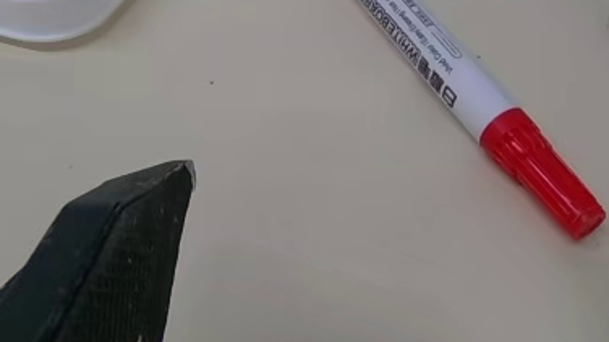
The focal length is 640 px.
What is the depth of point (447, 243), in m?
0.15
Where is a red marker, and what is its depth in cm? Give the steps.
Position in the image: (480, 102)
Endpoints: (436, 93), (474, 60)
Apparent size = sqrt((474 - 436)^2 + (93 - 60)^2) = 50 px
Physical size: about 1.4 cm
Distance from the camera = focal length * physical size / apparent size = 640 * 1.4 / 50 = 17.9 cm
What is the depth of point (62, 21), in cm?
18.3
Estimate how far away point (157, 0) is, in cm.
20.1
